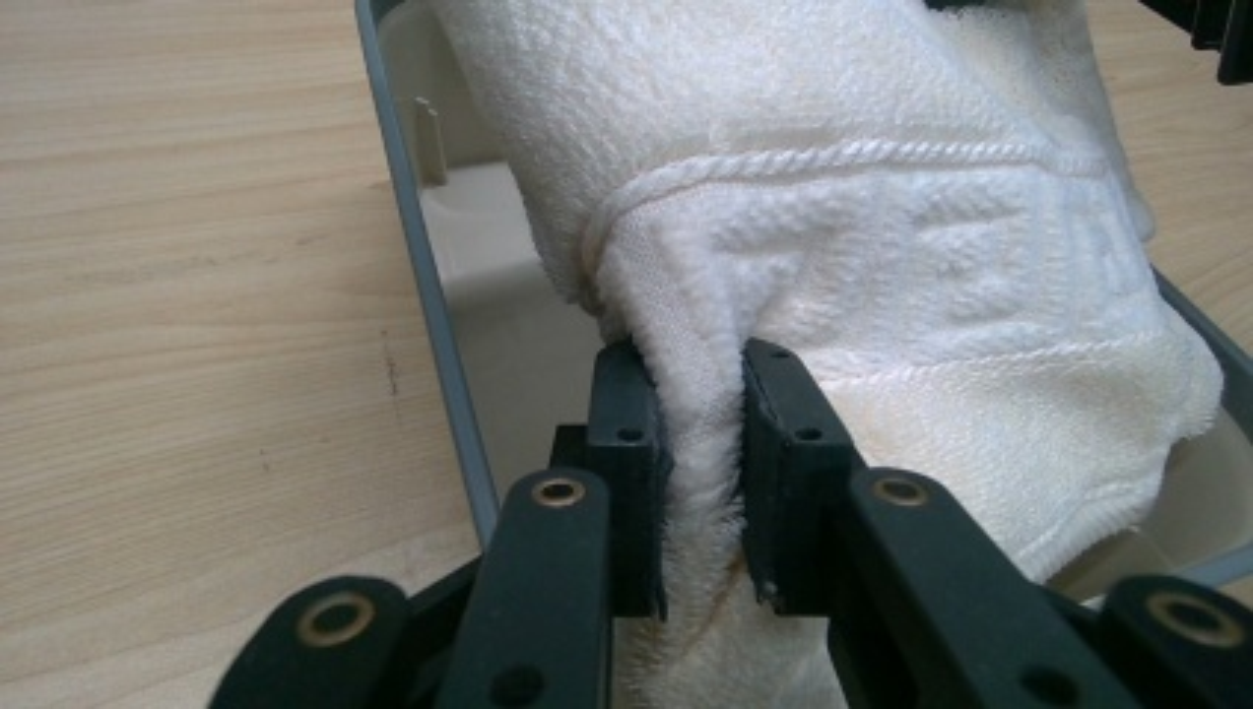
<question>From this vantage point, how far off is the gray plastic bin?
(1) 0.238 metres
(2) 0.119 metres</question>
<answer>1</answer>
